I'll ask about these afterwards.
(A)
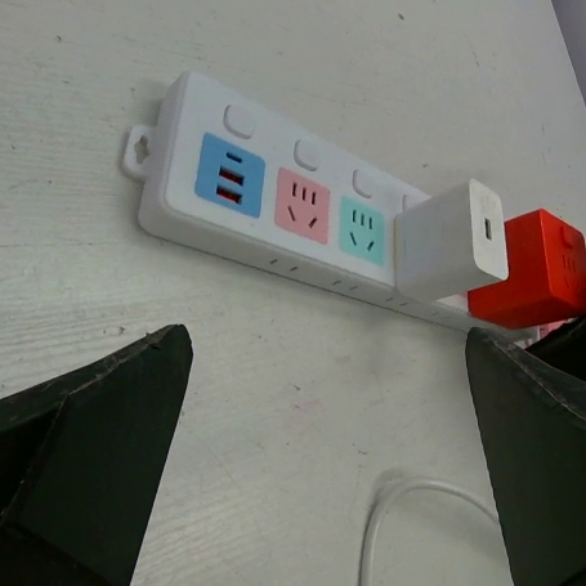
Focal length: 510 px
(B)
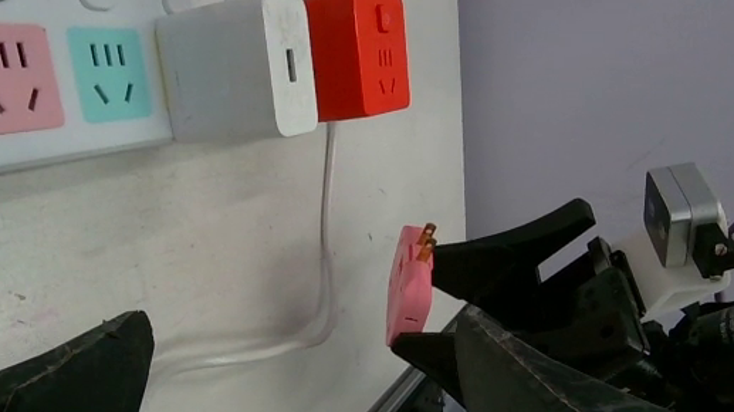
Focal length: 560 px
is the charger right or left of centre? Left.
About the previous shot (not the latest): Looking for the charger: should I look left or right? Right.
